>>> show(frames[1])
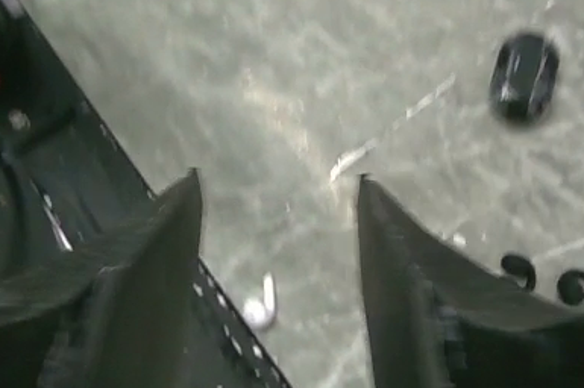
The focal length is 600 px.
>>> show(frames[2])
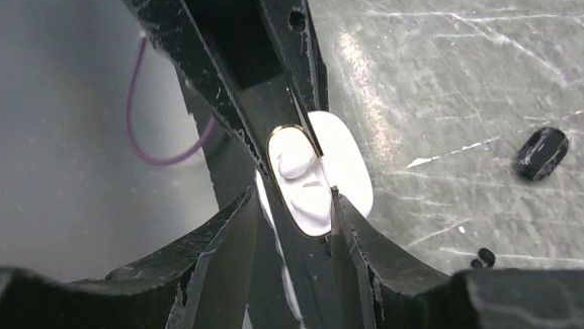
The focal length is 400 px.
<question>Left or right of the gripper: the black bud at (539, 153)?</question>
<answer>right</answer>
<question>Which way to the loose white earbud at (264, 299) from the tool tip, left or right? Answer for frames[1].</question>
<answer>left</answer>
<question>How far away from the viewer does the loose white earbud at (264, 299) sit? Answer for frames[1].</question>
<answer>approx. 36.5 centimetres</answer>
